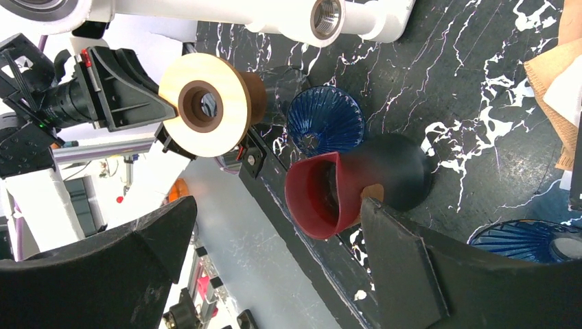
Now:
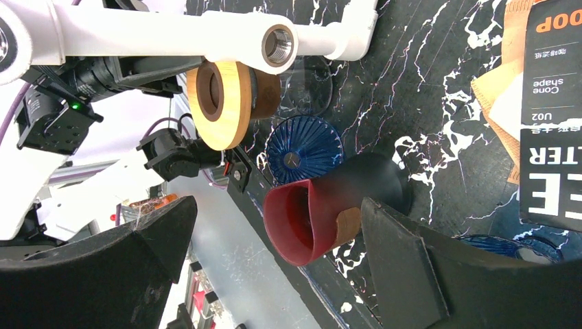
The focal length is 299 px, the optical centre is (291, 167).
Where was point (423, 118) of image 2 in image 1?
[458, 103]
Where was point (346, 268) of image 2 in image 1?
[363, 255]
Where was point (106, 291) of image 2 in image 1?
on the gripper
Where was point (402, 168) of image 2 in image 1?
[431, 155]
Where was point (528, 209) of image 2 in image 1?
[579, 195]
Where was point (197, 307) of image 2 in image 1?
[200, 292]
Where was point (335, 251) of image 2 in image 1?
[352, 237]
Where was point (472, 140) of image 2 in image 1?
[511, 126]
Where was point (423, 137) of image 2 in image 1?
[457, 123]
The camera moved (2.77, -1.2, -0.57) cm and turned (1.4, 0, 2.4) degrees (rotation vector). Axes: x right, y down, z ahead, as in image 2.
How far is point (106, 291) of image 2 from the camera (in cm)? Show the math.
In image 1: it moves with the camera, so can't triangulate
Depth ≈ 7.7 cm
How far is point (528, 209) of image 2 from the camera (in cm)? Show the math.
In image 1: (579, 195)
Lens distortion: small
Without the rotation = (579, 195) rotated by (-1.4, 0, -2.4) degrees = (581, 190)
Shift in x = 581 - 528 = 53 px
Pixels from centre = 581 - 291 = 290 px
Depth = (focal length × move right - pixels from centre × move ahead) / shift = (299 × 2.77 - 290 × (-0.57)) / 53 = (828.23 - (-165.3)) / 53 = 993.53 / 53 = 18.7 cm
